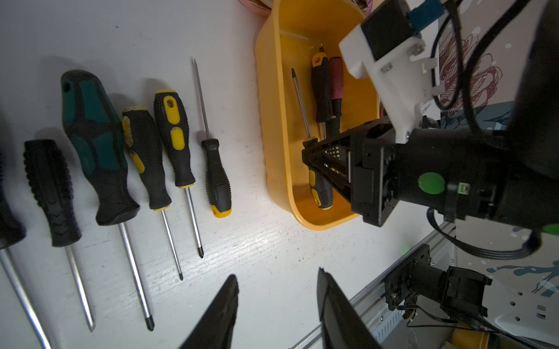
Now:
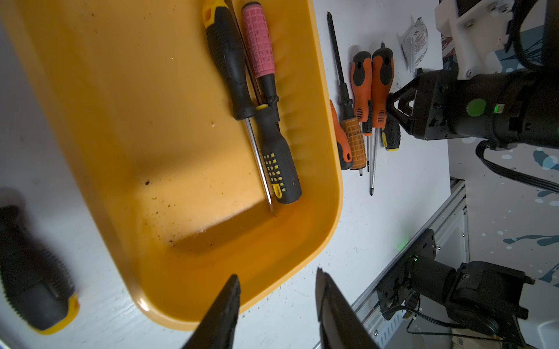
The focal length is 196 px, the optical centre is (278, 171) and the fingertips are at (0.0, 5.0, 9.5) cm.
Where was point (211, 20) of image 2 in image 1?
[319, 63]
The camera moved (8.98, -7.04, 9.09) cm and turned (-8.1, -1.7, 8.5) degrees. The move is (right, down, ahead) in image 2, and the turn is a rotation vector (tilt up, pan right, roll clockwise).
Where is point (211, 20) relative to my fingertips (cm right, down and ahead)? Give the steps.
In image 1: (319, 63)
Lens distortion: small
With the camera's turn undone = (319, 63) rotated by (8.1, 1.7, -8.5) degrees = (309, 17)
Shift in x = 309 - 211 = 98 px
Pixels from centre = 309 - 278 = 31 px
Depth = (focal length * move right - pixels from centre * move ahead) / shift = (196 * 8.98 - 31 * 9.09) / 98 = (1760.08 - 281.79) / 98 = 1478.29 / 98 = 15.1 cm
Right of the camera: about -5.1 cm
Down from the camera: about -10.9 cm
Offset = (right, down, depth) - fingertips = (-5.1, -10.9, 15.1) - (0.0, 5.0, 9.5) = (-5.1, -15.9, 5.6) cm
Between the fingers? no
